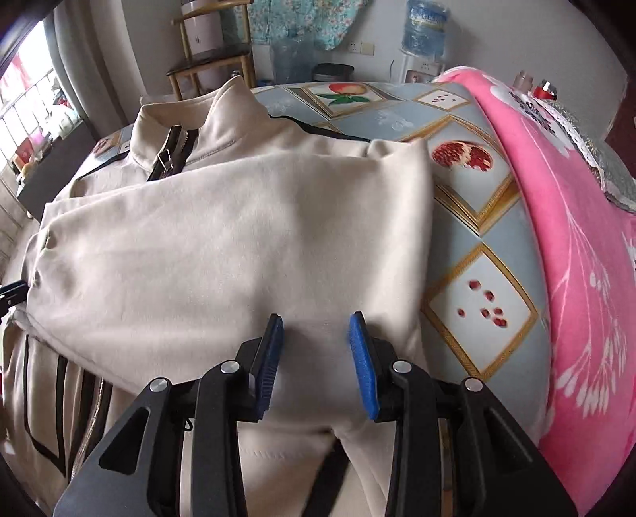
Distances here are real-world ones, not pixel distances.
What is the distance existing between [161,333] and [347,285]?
0.112 metres

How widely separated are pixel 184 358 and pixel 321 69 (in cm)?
154.5

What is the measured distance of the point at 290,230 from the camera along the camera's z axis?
0.149 meters

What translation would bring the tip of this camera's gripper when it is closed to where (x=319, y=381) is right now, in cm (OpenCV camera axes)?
(0.1, 2.0, -2.1)

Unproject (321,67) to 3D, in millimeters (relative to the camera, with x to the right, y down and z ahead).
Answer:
(40, -1171, 1120)

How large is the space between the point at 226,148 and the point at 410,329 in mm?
222

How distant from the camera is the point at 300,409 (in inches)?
3.94

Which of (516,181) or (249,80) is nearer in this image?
(516,181)

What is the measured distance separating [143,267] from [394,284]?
6.66 inches

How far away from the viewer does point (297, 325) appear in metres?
0.124

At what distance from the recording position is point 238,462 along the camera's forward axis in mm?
43

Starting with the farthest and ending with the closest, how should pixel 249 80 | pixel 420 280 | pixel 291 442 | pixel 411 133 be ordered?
1. pixel 249 80
2. pixel 411 133
3. pixel 420 280
4. pixel 291 442

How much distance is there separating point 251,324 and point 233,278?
0.031 m

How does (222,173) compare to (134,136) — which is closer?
(222,173)

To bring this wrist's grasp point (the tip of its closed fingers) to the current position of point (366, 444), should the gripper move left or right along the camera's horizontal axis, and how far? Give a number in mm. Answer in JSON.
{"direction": "right", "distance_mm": 22}

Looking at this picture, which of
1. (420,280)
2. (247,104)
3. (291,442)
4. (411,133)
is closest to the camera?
(291,442)

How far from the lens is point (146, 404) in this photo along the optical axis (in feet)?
0.170

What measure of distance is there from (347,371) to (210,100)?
314mm

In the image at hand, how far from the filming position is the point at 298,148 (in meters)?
0.215

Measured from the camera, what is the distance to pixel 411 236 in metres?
0.140

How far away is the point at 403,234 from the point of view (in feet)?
0.468

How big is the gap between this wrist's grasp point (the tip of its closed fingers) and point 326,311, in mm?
12

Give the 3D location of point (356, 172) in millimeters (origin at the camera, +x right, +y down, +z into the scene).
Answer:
(31, -68, 173)

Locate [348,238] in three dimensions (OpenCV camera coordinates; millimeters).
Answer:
(20, -15, 149)

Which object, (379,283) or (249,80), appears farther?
(249,80)

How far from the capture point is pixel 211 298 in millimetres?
133

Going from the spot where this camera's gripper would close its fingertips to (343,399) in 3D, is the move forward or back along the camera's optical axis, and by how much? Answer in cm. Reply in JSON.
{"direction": "back", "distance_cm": 2.9}
